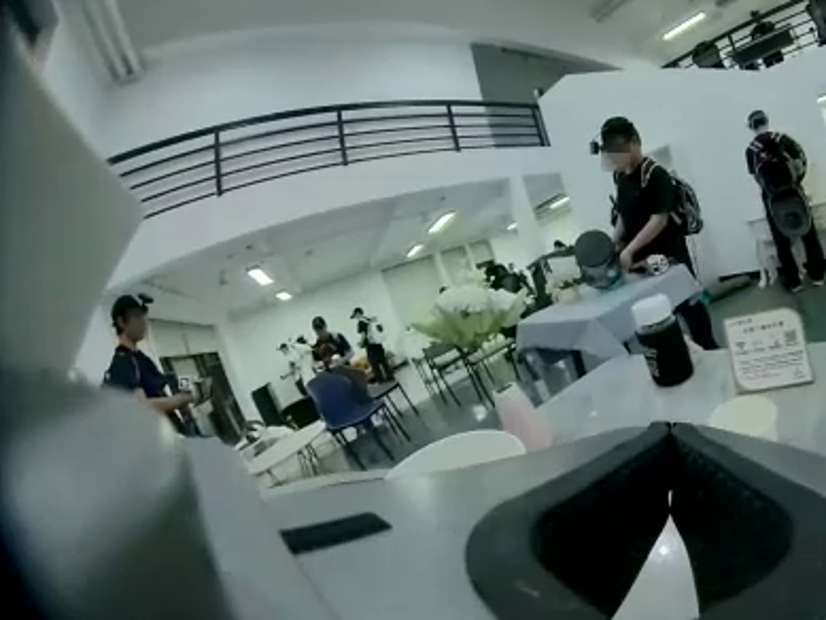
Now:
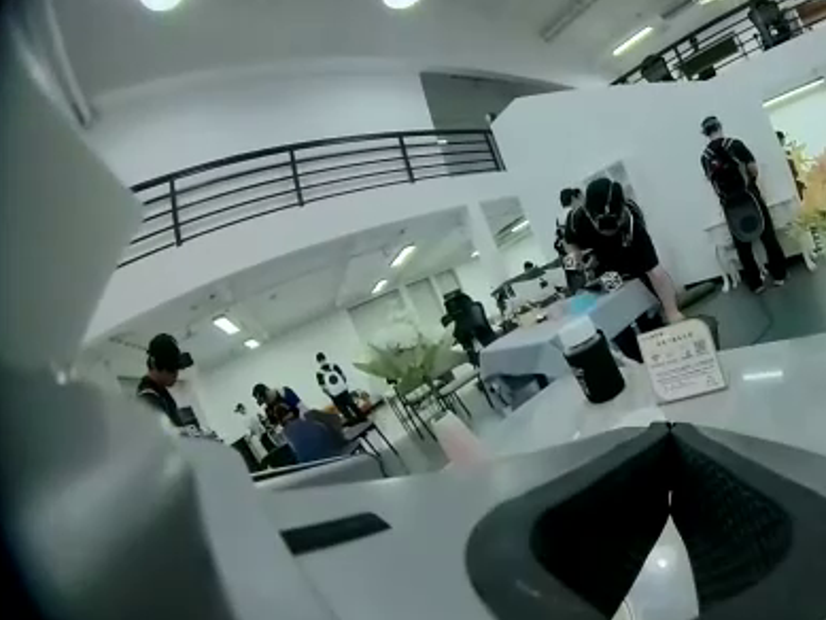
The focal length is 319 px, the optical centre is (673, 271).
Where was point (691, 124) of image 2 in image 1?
[738, 115]
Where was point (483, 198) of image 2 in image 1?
[526, 172]
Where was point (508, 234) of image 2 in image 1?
[547, 210]
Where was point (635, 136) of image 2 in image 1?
[683, 122]
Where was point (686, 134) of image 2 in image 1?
[732, 126]
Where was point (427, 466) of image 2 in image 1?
[448, 430]
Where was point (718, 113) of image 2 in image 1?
[766, 107]
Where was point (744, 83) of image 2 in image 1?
[797, 77]
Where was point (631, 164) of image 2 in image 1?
[677, 150]
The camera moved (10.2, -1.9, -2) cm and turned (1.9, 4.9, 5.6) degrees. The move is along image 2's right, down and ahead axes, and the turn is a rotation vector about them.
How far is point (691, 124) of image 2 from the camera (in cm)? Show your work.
Match in image 1: (738, 115)
Lens distortion: too large to triangulate
Depth by eye ≈ 332.2 cm
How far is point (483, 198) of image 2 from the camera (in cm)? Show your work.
Match in image 1: (526, 172)
Lens distortion: too large to triangulate
Depth by eye ≈ 409.3 cm
